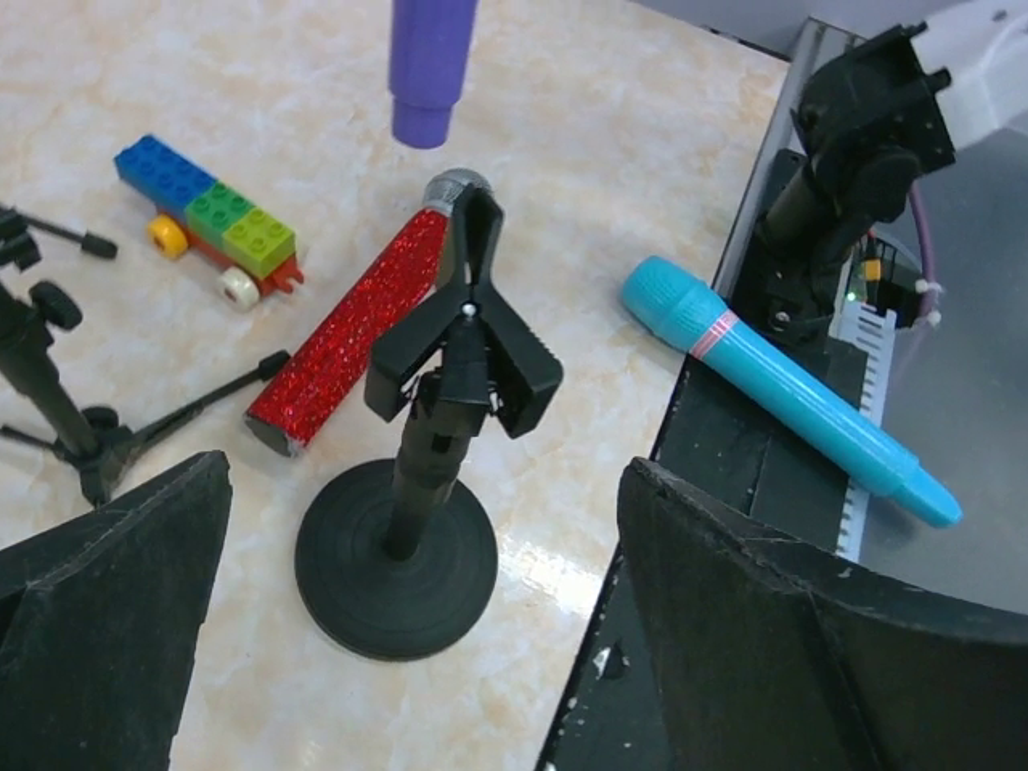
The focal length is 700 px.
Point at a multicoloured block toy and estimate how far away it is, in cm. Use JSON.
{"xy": [212, 220], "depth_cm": 42.4}
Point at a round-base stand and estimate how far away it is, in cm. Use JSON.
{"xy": [397, 609], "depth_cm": 36.0}
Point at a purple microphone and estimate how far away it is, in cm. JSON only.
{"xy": [416, 79], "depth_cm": 26.8}
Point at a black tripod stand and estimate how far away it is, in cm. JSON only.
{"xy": [397, 554], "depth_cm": 36.1}
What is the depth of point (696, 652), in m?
0.10
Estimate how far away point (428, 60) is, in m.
0.26
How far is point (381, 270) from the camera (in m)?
0.43
